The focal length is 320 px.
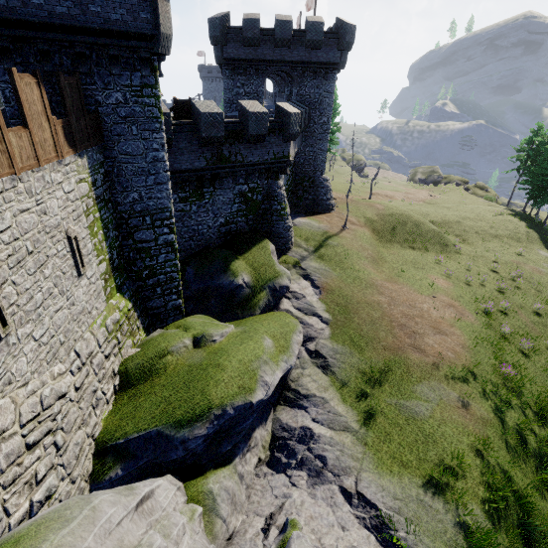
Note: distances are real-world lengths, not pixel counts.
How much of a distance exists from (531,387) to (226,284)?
16.8m

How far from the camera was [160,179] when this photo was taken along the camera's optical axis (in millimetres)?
13133

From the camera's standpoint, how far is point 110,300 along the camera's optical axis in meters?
12.5

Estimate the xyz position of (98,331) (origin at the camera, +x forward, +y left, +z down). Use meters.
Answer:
(11.23, 6.25, 2.00)

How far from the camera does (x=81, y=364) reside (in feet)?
33.0

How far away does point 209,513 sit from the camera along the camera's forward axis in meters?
9.89

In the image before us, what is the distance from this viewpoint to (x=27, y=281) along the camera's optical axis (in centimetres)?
769

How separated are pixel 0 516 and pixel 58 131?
359 inches

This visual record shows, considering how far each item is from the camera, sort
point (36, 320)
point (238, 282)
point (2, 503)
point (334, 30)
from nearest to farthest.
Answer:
point (2, 503), point (36, 320), point (238, 282), point (334, 30)

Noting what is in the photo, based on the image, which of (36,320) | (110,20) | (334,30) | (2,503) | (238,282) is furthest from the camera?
(334,30)

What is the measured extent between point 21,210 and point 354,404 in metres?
13.9

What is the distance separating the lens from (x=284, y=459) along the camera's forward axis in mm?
13046

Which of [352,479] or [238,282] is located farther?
[238,282]

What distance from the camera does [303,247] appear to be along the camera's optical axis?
24.8 metres

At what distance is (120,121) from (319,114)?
21.7 metres

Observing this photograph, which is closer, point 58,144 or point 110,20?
point 58,144

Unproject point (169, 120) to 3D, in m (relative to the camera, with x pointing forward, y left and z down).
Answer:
(15.82, 5.42, -7.94)

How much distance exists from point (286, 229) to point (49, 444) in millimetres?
18547

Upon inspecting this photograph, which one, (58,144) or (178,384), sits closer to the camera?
(58,144)

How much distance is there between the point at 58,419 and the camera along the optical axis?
338 inches

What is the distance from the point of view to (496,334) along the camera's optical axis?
1995cm

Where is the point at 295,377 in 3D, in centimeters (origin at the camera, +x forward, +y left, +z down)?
(1635, -104, 518)

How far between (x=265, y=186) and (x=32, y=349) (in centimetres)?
1755
